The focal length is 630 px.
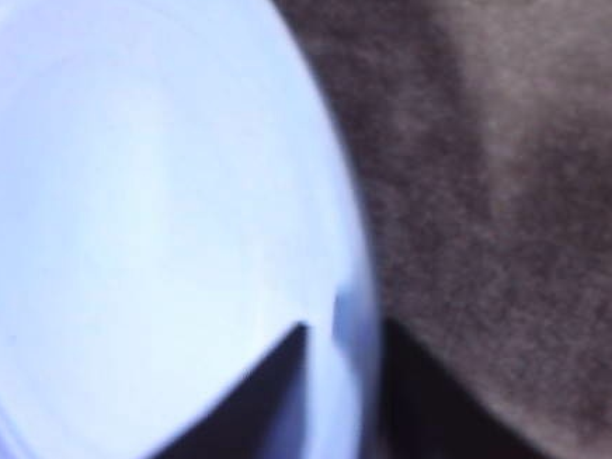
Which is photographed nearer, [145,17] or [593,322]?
[593,322]

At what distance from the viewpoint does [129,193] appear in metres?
0.15

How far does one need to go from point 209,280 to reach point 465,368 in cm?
5.8

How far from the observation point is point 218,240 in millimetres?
140

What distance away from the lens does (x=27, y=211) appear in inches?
6.88

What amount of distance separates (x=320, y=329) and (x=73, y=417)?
0.09 m

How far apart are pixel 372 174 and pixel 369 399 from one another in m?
0.04

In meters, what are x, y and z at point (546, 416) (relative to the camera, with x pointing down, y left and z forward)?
(0.033, -0.043, 0.113)

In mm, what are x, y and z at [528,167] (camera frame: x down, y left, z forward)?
(-11, -38, 107)

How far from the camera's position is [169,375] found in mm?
153

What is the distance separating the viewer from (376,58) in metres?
0.12

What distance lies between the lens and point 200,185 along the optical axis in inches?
5.51

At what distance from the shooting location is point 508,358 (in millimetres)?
115

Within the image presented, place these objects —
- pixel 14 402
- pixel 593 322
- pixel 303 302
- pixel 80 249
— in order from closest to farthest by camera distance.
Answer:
pixel 593 322 → pixel 303 302 → pixel 80 249 → pixel 14 402

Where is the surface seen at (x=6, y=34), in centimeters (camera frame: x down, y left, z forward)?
(-5.0, 7.6, 16.4)

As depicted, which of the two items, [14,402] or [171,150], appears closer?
[171,150]

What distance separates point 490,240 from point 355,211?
0.089ft

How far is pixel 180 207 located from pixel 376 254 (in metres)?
0.05

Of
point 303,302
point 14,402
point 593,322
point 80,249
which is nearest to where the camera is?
point 593,322

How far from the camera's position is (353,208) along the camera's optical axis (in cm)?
12.5

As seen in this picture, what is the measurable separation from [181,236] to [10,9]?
2.91 inches

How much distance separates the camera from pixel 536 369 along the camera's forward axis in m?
0.11

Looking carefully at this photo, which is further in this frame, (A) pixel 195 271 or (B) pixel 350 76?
(A) pixel 195 271
